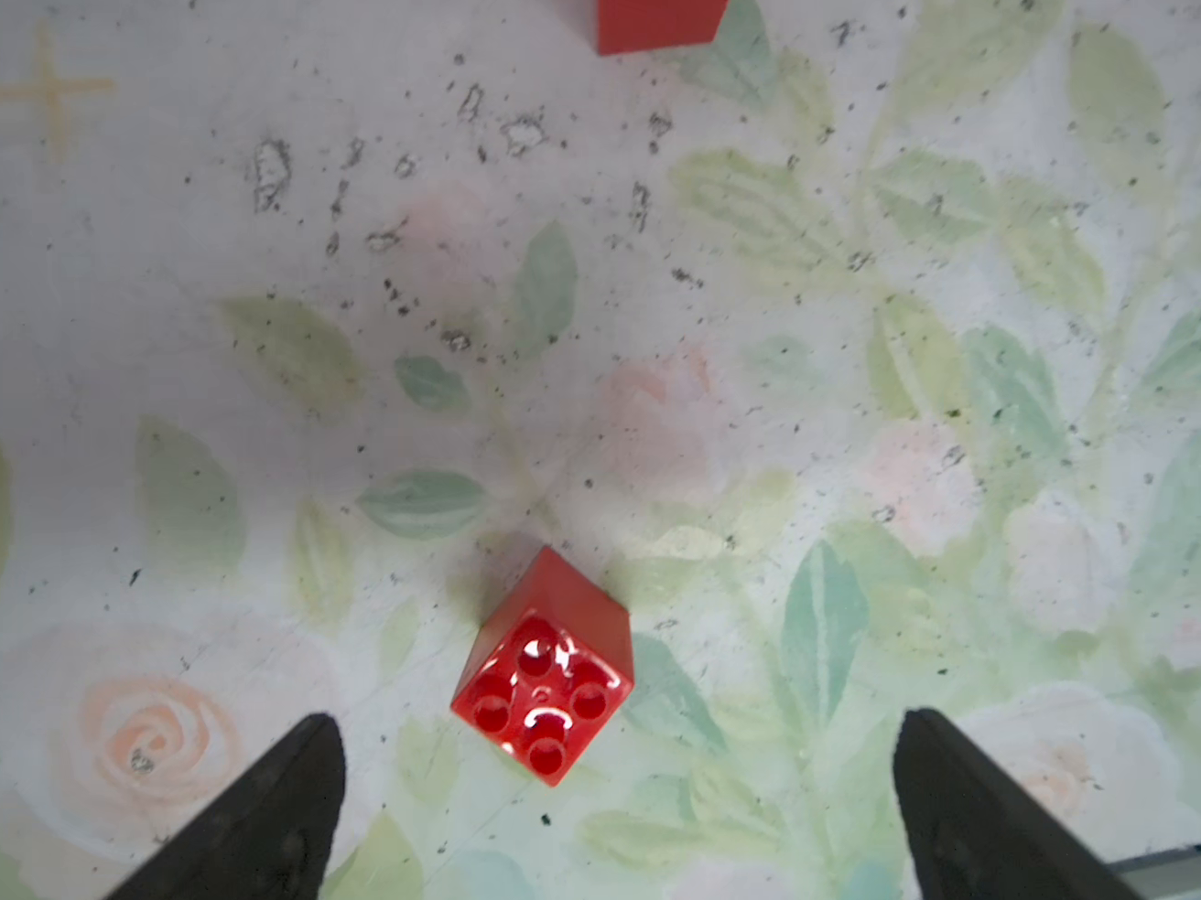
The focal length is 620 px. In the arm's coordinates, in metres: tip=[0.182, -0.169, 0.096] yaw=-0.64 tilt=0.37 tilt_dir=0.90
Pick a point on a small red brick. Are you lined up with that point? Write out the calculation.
Small red brick: pixel (545, 689)
Spot straight below the gripper: (626, 553)
Gap right in the image: about -0.020 m
Gap up in the image: about -0.017 m
Image right, in the arm's axes = (cos(yaw), sin(yaw)) = (cos(-0.64), sin(-0.64)) = (0.802, -0.597)
Image up, in the arm's axes = (-sin(yaw), cos(yaw)) = (0.597, 0.802)
Move = gap right * image right + gap up * image up = -0.020 * (0.802, -0.597) + (-0.017) * (0.597, 0.802) = (-0.026, -0.002) m
New position = tip + move = (0.182, -0.169) + (-0.026, -0.002) = (0.156, -0.171) m
Length of the move = sqrt((-0.026)^2 + (-0.002)^2) = 0.026 m
Lined up (within 0.02 m)? 0.026 >= 0.02, so no
